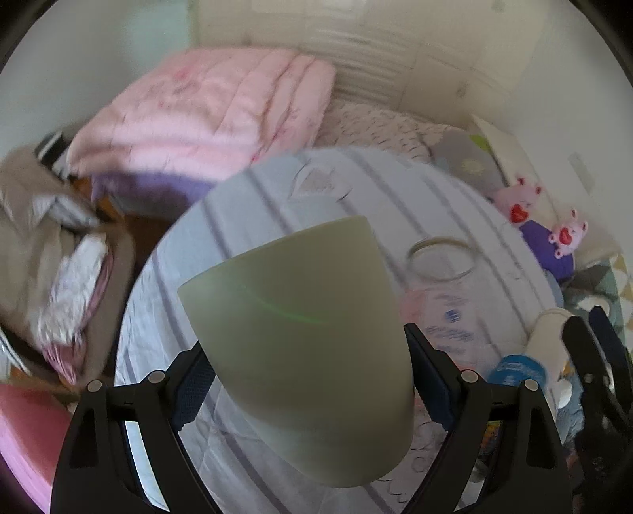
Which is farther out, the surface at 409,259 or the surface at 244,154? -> The surface at 244,154.
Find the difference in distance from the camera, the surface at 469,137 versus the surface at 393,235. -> 26.7 inches.
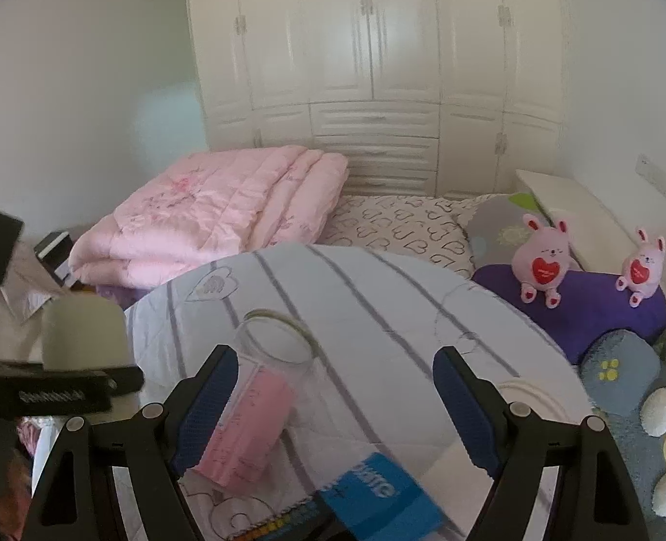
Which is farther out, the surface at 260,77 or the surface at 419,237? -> The surface at 260,77.
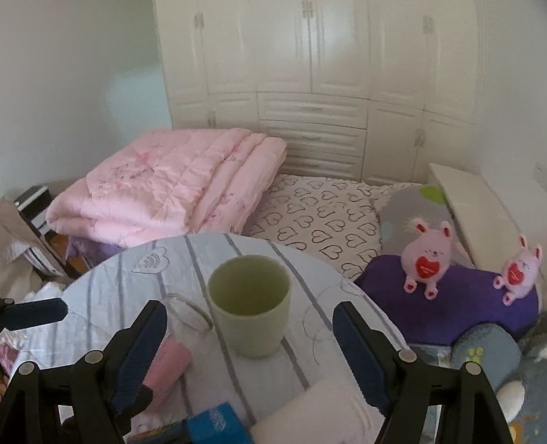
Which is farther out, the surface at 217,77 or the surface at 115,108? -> The surface at 115,108.
